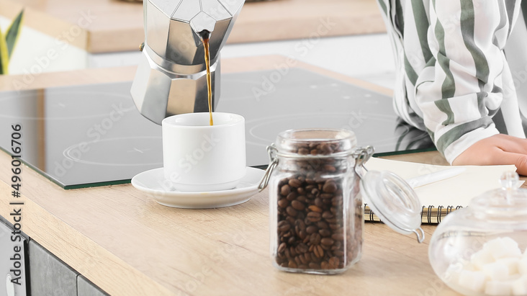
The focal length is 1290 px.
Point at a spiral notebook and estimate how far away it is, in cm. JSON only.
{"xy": [440, 189], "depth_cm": 133.1}
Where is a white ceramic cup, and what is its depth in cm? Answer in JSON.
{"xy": [204, 151], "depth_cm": 131.8}
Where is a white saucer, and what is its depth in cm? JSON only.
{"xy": [196, 199], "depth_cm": 131.8}
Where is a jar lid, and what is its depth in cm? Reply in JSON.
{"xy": [510, 201], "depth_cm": 107.6}
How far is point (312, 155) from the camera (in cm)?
114.1
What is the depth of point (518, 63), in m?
1.661
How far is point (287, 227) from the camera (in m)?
1.142
